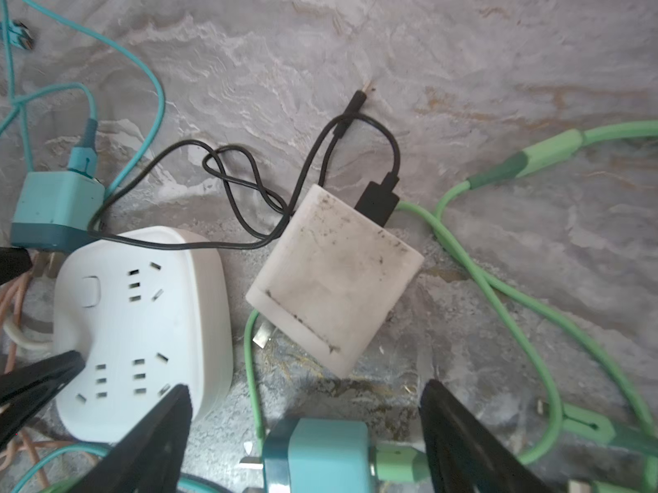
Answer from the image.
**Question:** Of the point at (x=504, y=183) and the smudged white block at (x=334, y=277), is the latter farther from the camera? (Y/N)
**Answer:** N.

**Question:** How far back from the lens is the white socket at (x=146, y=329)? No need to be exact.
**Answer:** 13 centimeters.

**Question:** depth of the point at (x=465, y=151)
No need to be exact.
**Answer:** 14 centimeters.

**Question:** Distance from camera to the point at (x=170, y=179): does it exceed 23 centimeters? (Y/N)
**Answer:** N.

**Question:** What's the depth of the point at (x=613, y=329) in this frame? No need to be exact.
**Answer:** 12 centimeters.

